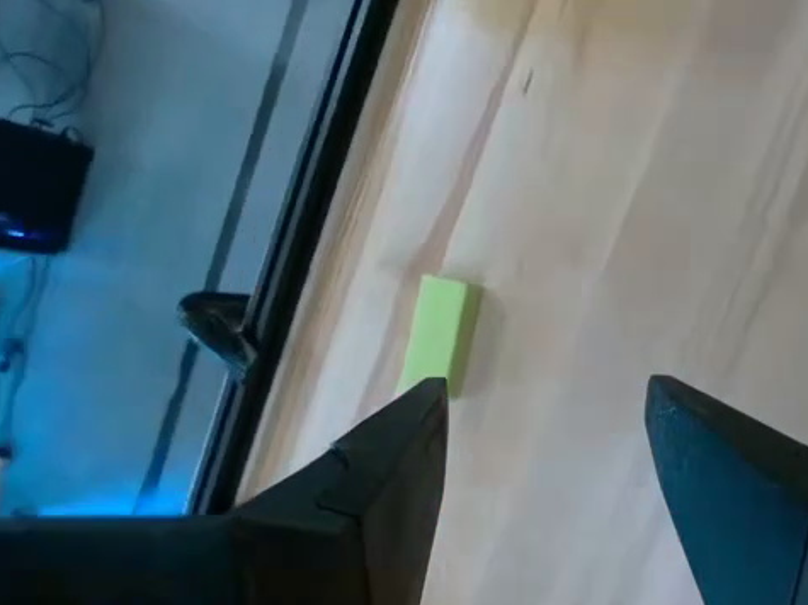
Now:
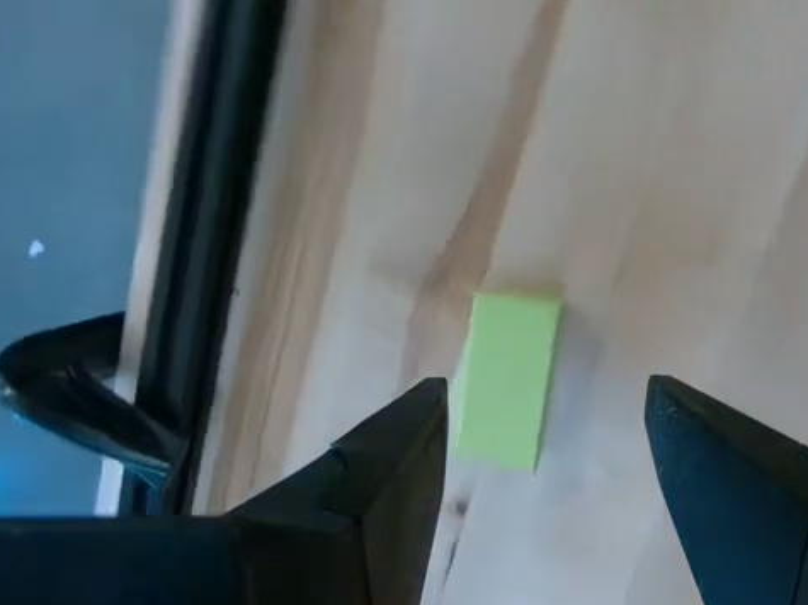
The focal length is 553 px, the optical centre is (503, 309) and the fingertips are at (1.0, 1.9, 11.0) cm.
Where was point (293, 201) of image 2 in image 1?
[344, 225]
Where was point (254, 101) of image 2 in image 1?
[332, 162]
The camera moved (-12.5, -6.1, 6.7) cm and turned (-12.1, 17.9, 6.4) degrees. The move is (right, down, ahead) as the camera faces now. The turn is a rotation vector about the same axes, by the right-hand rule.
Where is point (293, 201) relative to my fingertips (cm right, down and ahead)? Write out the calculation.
In image 1: (344, 225)
Lens distortion: small
Corrected for the turn = (344, 225) rotated by (12.1, -17.9, -6.4) degrees = (95, 108)
Disparity in x = 95 - 293 = -198 px
Pixels from centre = 95 - 503 = -408 px
Depth = (focal length * move right - pixels from centre * move ahead) / disparity = (553 * (-12.5) - (-408) * 6.7) / (-198) = (-6912.5 - (-2733.6)) / (-198) = -4178.9 / (-198) = 21.1 cm
Right of the camera = (x - centre x) * depth / focal length = (293 - 503) * 21.1 / 553 = -8.0 cm
Down from the camera = (y - centre y) * depth / focal length = (201 - 309) * 21.1 / 553 = -4.1 cm
From the fingertips = (right, down, depth) - fingertips = (-8.0, -4.1, 21.1) - (1.0, 1.9, 11.0) = (-9.0, -6.0, 10.1) cm
Is that point where the fingertips would close? no
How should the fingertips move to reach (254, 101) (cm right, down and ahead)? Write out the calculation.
In image 1: (332, 162)
Lens distortion: small
Corrected for the turn = (332, 162) rotated by (12.1, -17.9, -6.4) degrees = (57, 23)
Disparity in x = 57 - 254 = -197 px
Pixels from centre = 57 - 503 = -446 px
Depth = (focal length * move right - pixels from centre * move ahead) / disparity = (553 * (-12.5) - (-446) * 6.7) / (-197) = (-6912.5 - (-2988.2)) / (-197) = -3924.3 / (-197) = 19.9 cm
Right of the camera ≈ -9.1 cm
Down from the camera ≈ -7.6 cm
From the fingertips = (right, down, depth) - fingertips = (-9.1, -7.6, 19.9) - (1.0, 1.9, 11.0) = (-10.1, -9.5, 8.9) cm
Is that point where the fingertips would close? no
